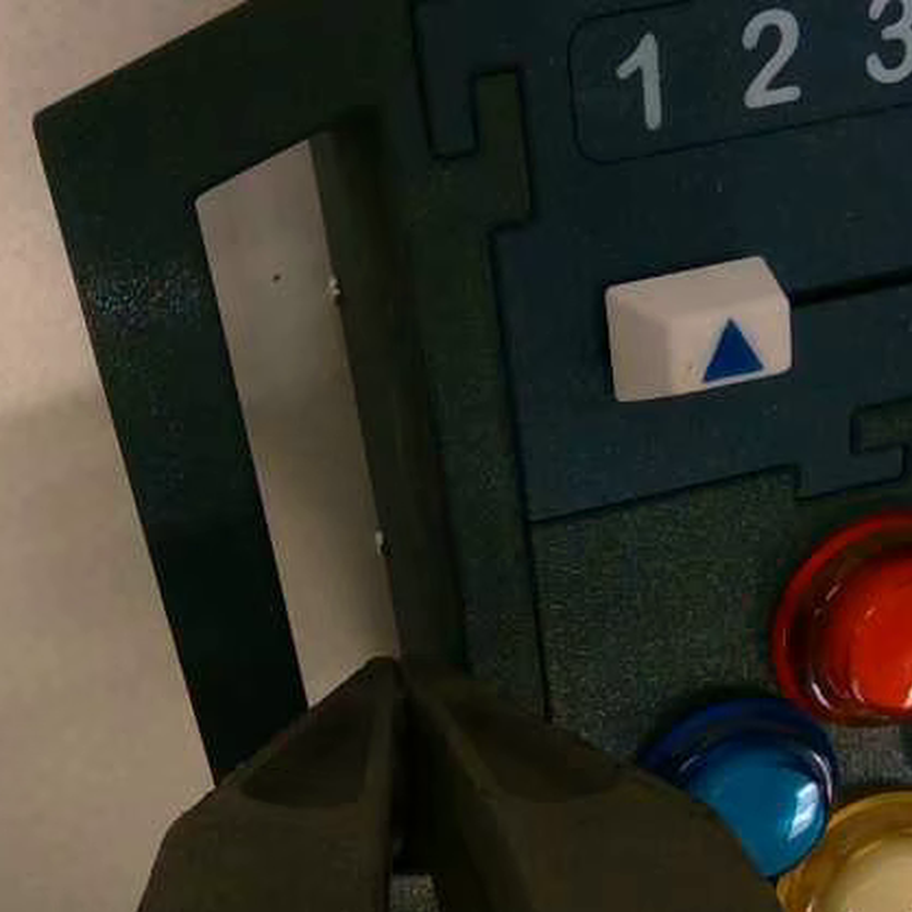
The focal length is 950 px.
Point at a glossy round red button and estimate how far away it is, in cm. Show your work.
Location: (904, 633)
Edge pixels: (875, 513), (890, 724)
Apparent size = √((890 - 875)² + (724 - 513)²) = 212 px
Real size ≈ 2.9 cm
Depth = focal length × real size / apparent size = 950 × 2.9 / 212 = 13.0 cm
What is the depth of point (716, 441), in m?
0.120
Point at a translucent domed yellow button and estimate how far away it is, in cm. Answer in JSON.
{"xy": [882, 897], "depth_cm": 14.3}
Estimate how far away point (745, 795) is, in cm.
13.3
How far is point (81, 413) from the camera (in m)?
0.202
